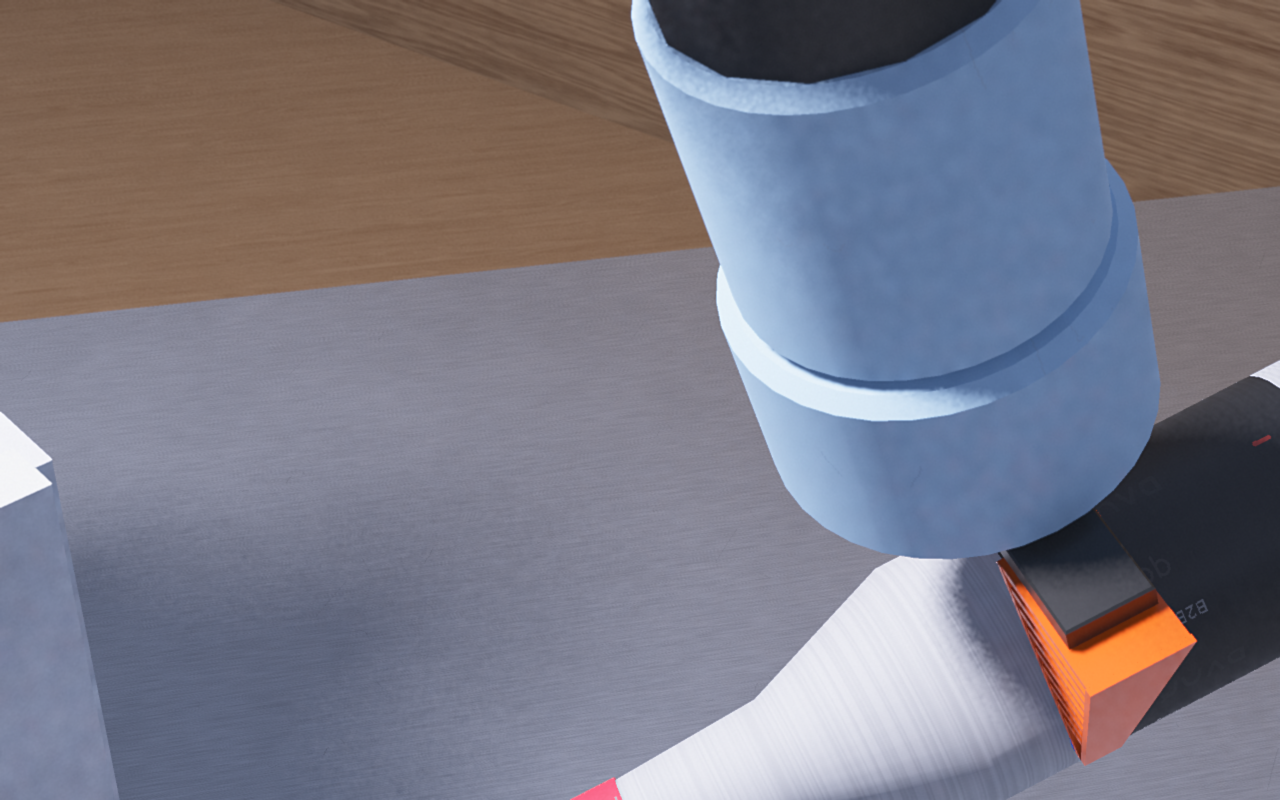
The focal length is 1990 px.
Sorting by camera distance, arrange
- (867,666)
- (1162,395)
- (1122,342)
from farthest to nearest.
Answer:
(1162,395), (867,666), (1122,342)

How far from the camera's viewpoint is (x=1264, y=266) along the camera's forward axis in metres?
1.004

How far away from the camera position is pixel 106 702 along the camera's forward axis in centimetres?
74.1

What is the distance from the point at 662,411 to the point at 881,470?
54.2 cm

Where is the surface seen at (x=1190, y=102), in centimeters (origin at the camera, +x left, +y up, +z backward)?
(-66.5, 35.9, -240.3)

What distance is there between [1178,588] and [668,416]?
1.556 feet

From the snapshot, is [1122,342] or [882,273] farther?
[1122,342]

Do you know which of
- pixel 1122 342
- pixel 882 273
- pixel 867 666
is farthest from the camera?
pixel 867 666

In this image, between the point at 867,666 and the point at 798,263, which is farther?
the point at 867,666

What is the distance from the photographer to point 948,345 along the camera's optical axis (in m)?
0.332

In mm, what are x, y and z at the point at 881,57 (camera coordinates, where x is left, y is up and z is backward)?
(-35, 50, -291)

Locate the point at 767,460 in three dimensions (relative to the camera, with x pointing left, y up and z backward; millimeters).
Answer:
(-56, -26, -867)

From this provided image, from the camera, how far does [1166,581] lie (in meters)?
0.431

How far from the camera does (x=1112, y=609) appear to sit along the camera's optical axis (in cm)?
35.9

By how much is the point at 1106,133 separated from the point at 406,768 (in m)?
1.952

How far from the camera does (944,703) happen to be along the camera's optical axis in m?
0.430

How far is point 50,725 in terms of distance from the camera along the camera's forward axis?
345 millimetres

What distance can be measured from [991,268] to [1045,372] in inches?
1.05

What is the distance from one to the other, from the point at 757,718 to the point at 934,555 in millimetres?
92

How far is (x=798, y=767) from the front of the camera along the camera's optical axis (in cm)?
44.0

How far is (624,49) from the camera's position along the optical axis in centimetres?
289.4
